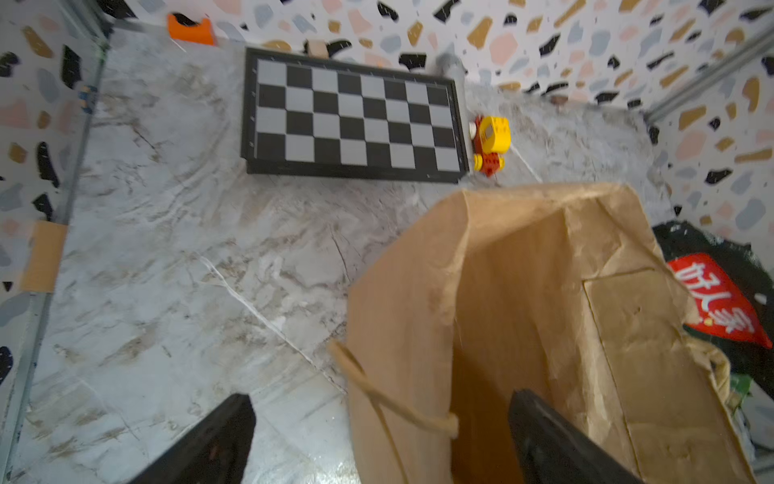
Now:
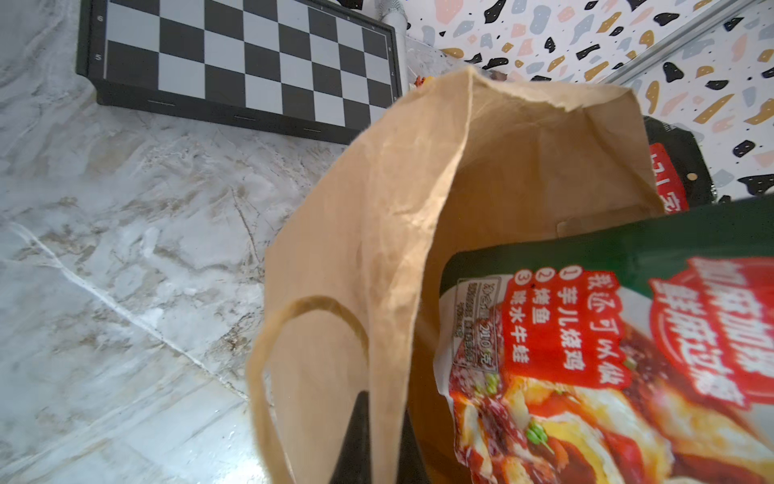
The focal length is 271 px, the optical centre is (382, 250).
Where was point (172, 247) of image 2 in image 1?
[291, 271]
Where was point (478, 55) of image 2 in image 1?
[535, 84]
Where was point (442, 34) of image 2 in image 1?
[498, 73]
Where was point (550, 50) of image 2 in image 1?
[615, 67]
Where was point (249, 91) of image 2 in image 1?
[343, 151]
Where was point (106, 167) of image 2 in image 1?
[251, 216]
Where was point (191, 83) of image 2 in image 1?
[305, 152]
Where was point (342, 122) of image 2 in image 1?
[412, 165]
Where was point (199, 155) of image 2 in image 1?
[308, 201]
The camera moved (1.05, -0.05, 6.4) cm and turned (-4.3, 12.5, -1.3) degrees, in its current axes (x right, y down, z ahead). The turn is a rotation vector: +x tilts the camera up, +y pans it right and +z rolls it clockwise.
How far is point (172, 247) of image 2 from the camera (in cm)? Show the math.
Same point in image 1: (291, 271)
Lens distortion: small
Corrected for the turn = (291, 271) rotated by (4.3, -12.5, 1.3) degrees = (219, 249)
Parallax in x = 219 - 172 = 47 px
Pixels from centre = 219 - 382 = -163 px
Depth = (focal length × move right - pixels from centre × move ahead) / parallax = (271 × 1.05 - (-163) × 6.4) / 47 = (284.55 - (-1043.2)) / 47 = 1327.75 / 47 = 28.2 cm
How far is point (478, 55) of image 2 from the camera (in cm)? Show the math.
Same point in image 1: (535, 84)
Lens distortion: small, but non-square pixels can throw off triangulation
Depth by eye ≈ 57.6 cm
